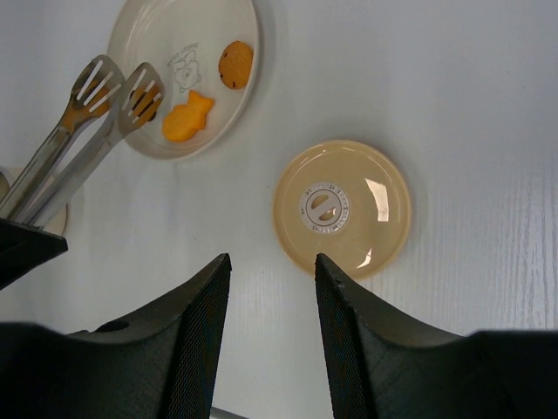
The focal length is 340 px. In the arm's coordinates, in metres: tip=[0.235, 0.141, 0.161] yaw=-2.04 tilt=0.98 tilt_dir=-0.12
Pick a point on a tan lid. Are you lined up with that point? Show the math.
Tan lid: at (342, 201)
Going straight down, the gripper lands at: (351, 242)
Gap right in the image ≈ -0.008 m
Gap up in the image ≈ 0.033 m
Image right, in the arm's axes = (cos(yaw), sin(yaw)) = (cos(-2.04), sin(-2.04)) = (-0.452, -0.892)
Image up, in the arm's axes = (-sin(yaw), cos(yaw)) = (0.892, -0.452)
Move = gap right × image right + gap up × image up = -0.008 × (-0.452, -0.892) + 0.033 × (0.892, -0.452) = (0.033, -0.008) m
New position = tip + move = (0.235, 0.141) + (0.033, -0.008) = (0.268, 0.133) m
Length of the move = √(0.033² + (-0.008)²) = 0.034 m
Lined up (within 0.02 m)? 0.034 ≥ 0.02, so no
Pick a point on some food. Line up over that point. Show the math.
Food: at (235, 63)
Going straight down, the gripper lands at: (351, 242)
Gap right in the image ≈ -0.107 m
Gap up in the image ≈ 0.164 m
Image right, in the arm's axes = (cos(yaw), sin(yaw)) = (cos(-2.04), sin(-2.04)) = (-0.452, -0.892)
Image up, in the arm's axes = (-sin(yaw), cos(yaw)) = (0.892, -0.452)
Move = gap right × image right + gap up × image up = -0.107 × (-0.452, -0.892) + 0.164 × (0.892, -0.452) = (0.195, 0.021) m
New position = tip + move = (0.235, 0.141) + (0.195, 0.021) = (0.430, 0.162) m
Length of the move = √(0.195² + 0.021²) = 0.196 m
Lined up before the move (within 0.02 m)? 0.196 ≥ 0.02, so no
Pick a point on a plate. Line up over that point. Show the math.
Plate: at (179, 35)
Going straight down, the gripper lands at: (351, 242)
Gap right in the image ≈ -0.183 m
Gap up in the image ≈ 0.212 m
Image right, in the arm's axes = (cos(yaw), sin(yaw)) = (cos(-2.04), sin(-2.04)) = (-0.452, -0.892)
Image up, in the arm's axes = (-sin(yaw), cos(yaw)) = (0.892, -0.452)
Move = gap right × image right + gap up × image up = -0.183 × (-0.452, -0.892) + 0.212 × (0.892, -0.452) = (0.272, 0.067) m
New position = tip + move = (0.235, 0.141) + (0.272, 0.067) = (0.507, 0.208) m
Length of the move = √(0.272² + 0.067²) = 0.280 m
Lined up before the move (within 0.02 m)? 0.280 ≥ 0.02, so no
